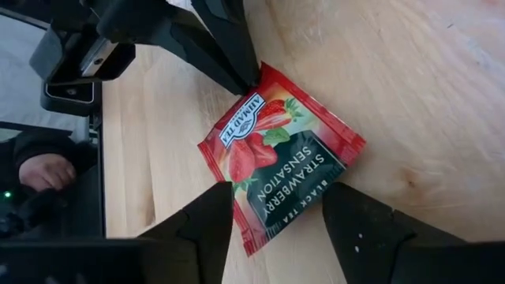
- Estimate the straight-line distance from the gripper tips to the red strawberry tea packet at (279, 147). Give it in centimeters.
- 2 centimeters
